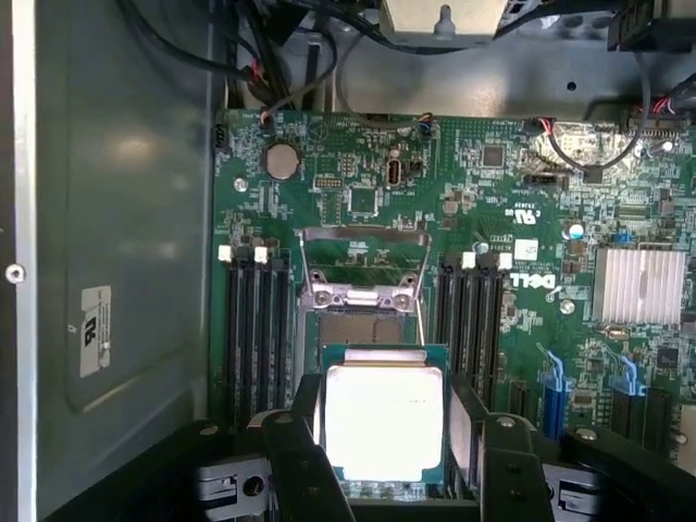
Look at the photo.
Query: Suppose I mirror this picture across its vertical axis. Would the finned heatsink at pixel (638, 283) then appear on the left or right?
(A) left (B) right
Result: A
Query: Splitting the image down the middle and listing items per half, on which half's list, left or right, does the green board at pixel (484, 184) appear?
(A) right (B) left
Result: A
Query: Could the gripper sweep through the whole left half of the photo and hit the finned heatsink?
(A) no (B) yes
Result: A
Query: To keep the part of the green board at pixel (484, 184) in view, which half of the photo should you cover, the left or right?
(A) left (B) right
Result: A
